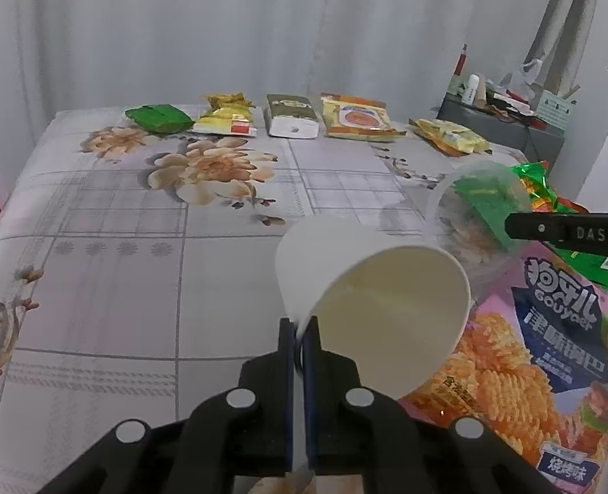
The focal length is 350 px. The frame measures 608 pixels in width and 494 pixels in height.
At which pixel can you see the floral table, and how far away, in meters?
(121, 262), 0.210 meters

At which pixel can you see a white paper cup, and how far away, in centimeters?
[383,296], 16.5 centimeters

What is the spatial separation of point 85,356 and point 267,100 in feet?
1.134

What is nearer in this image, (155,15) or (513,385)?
(513,385)

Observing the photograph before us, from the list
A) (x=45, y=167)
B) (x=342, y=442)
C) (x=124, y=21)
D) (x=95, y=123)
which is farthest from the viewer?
(x=124, y=21)

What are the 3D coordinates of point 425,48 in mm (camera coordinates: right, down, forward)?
(372, -601, 895)

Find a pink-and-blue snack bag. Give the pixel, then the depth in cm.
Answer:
(548, 347), 19.4 cm

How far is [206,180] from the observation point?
0.296 m

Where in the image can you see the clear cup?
(468, 199)

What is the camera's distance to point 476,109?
3.128 ft

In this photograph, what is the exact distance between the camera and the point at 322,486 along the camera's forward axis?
131mm

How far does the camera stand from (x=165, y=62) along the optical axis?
0.821m

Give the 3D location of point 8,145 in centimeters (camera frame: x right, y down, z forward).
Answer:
(-86.3, -30.0, 72.2)

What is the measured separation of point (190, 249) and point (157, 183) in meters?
0.092

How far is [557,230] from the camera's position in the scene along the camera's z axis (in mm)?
155

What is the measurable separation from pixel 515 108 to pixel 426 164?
971 mm

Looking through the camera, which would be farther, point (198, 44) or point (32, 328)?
point (198, 44)

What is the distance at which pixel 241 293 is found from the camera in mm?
210

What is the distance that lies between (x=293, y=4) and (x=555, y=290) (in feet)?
3.048

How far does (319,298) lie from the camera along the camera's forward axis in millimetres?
112

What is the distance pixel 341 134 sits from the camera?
1.301 ft
